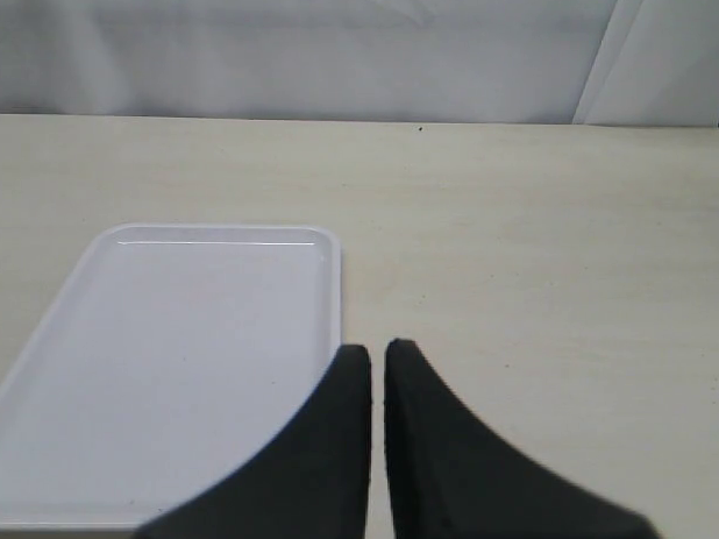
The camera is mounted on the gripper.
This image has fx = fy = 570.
In this image, is the point at (x=642, y=217) over 210 millimetres away from the camera? Yes or no? Answer: Yes.
which is deeper the point at (x=299, y=224) or the point at (x=666, y=49) Answer: point at (x=666, y=49)
Work out which of the point at (x=529, y=326) and the point at (x=230, y=467) is closer to the camera. Answer: point at (x=230, y=467)
the point at (x=632, y=193) further than 800 millimetres from cam
Yes or no? Answer: No.
Is it more than 300 millimetres from the camera to the point at (x=265, y=286)? Yes or no? Answer: Yes.
